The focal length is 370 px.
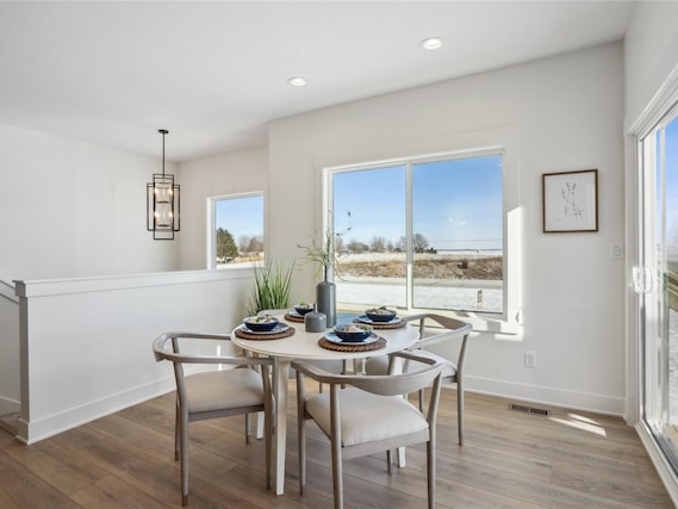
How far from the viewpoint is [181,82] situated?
10.0 ft

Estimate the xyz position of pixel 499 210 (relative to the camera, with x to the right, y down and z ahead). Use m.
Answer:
(1.30, -0.36, 3.00)

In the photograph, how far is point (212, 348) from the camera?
3736mm

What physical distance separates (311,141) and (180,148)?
225cm

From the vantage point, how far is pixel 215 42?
2476 mm

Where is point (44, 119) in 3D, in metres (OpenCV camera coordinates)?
(-3.03, -1.38, 3.78)

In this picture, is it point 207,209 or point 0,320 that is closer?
point 0,320

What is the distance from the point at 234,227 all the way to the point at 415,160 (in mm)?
3040

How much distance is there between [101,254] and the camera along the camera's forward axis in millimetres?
4753

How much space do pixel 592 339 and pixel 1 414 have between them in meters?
4.44

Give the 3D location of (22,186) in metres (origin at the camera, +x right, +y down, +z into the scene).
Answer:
(-3.44, -0.74, 3.99)

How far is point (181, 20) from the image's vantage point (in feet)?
7.34

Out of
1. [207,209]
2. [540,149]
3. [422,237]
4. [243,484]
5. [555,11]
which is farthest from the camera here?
[207,209]

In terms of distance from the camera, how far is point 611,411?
2.61 m

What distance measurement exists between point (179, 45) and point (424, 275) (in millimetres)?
2598

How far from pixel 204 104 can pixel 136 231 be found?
8.23 feet

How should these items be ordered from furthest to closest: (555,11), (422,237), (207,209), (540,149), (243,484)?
(207,209) > (422,237) > (540,149) > (555,11) > (243,484)

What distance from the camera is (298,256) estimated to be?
12.7 ft

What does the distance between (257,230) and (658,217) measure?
13.8 feet

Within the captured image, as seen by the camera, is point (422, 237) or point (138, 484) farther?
point (422, 237)

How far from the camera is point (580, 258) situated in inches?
106

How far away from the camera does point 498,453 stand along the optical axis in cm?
216
